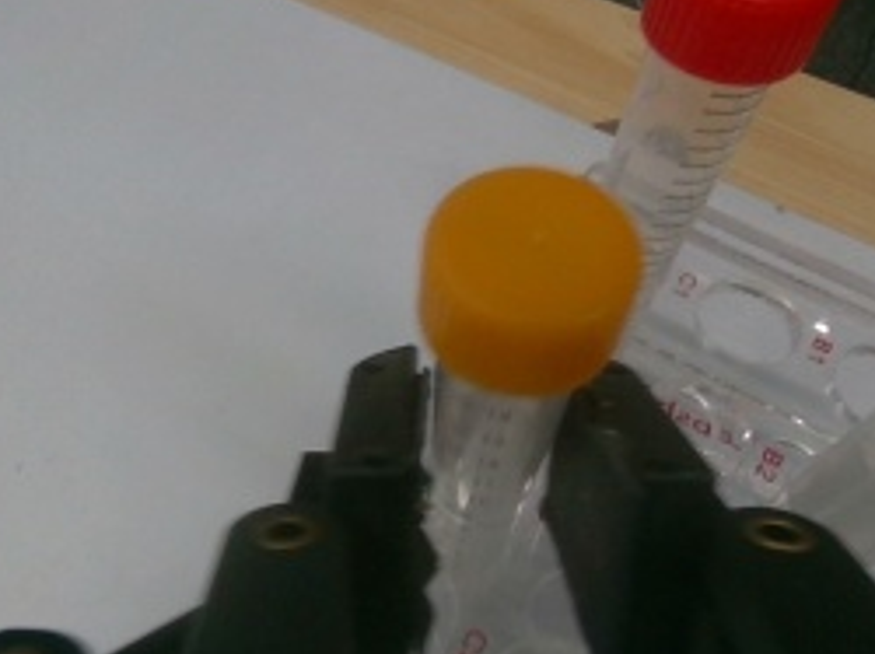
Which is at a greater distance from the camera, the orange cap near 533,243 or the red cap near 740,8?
The red cap.
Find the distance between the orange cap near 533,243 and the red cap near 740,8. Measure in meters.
0.05 m.
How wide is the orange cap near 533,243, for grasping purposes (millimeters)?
17 mm.
